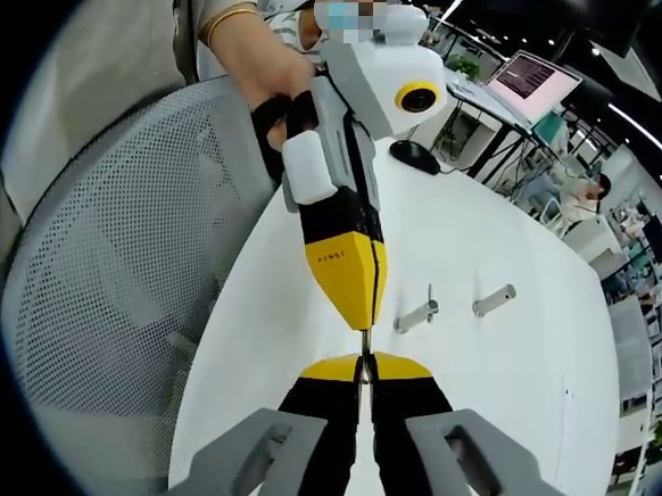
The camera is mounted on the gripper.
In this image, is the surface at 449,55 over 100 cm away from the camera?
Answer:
Yes
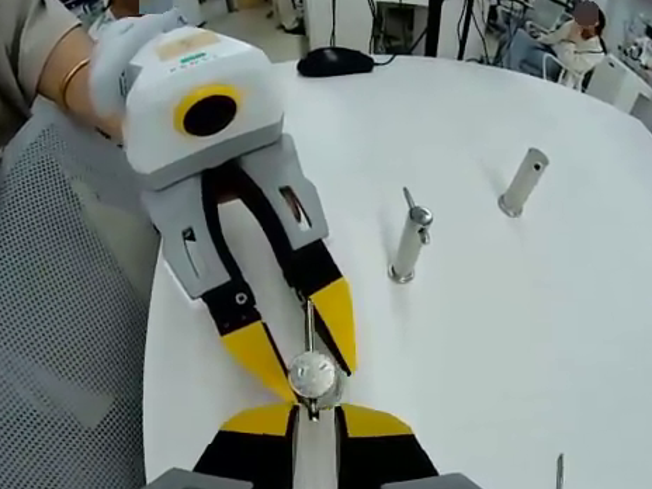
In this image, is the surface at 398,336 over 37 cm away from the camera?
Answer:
No
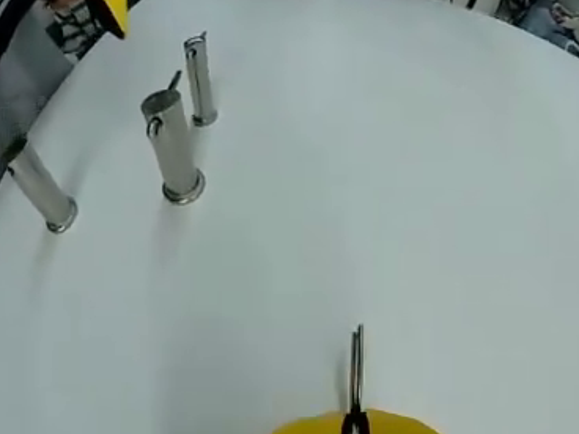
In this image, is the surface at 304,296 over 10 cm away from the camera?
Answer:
Yes
